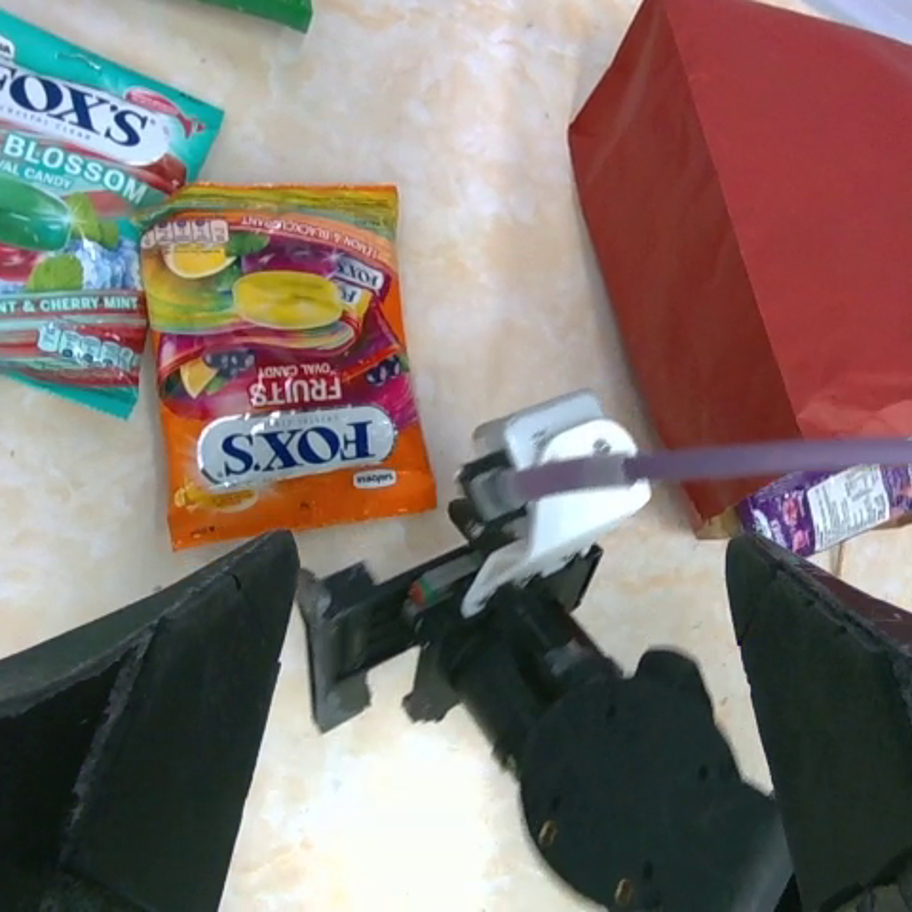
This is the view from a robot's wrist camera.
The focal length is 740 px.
[request] To separate the purple packet at (808, 512) from the gripper, is it good advice to move the purple packet at (808, 512) toward the camera image's left?
[reply] No.
[request] Sweeping a sheet leftward across the whole view, which ends up covered last: the teal mint candy packet at (31, 143) or the purple packet at (808, 512)?
[reply] The teal mint candy packet.
[request] Because of the paper bag at (846, 223), which side of the frame is the risky lane, left or right?
[reply] Right.
[request] If I push the paper bag at (846, 223) from its left side, will it move away from the centre or toward the centre of the photo?
[reply] Away from the centre.
[request] In a 180-degree rotated copy of this photo, is the gripper to the left of the teal mint candy packet at (31, 143)?
[reply] Yes.
